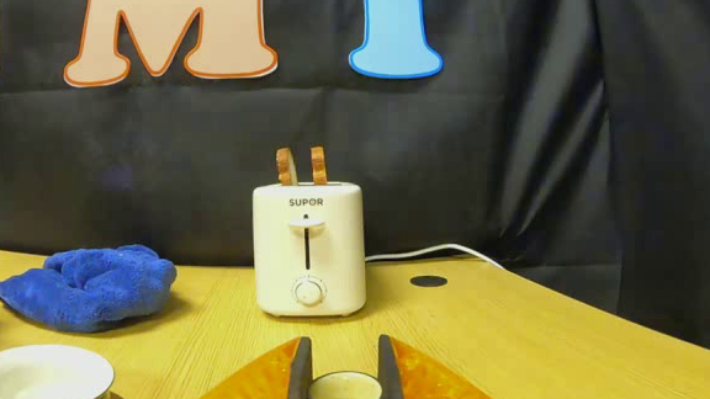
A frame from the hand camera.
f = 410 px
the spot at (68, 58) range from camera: 53.5 centimetres
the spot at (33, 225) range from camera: 59.0 centimetres
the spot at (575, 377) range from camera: 26.5 centimetres
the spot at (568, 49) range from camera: 62.2 centimetres
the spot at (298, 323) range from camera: 45.3 centimetres
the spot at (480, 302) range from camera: 49.3 centimetres
